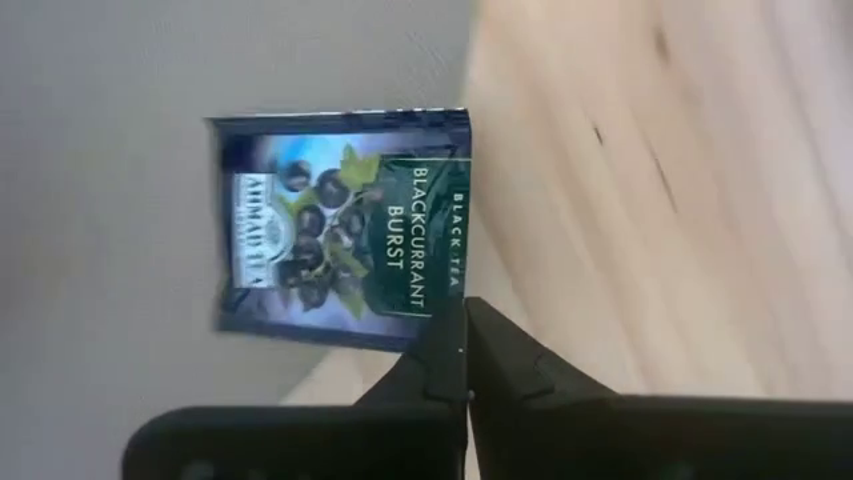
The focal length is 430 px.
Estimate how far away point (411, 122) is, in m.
0.113
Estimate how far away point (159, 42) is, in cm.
12.6
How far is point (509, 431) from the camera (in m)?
0.067
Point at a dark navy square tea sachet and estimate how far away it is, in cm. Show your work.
Location: (348, 182)
Opposite edges: (341, 114), (348, 344)
Size in pixels = √((348 - 341)² + (344 - 114)²) = 230 px
Real size ≈ 6.6 cm
Distance = focal length × real size / size in pixels = 430 × 6.6 / 230 = 12.3 cm
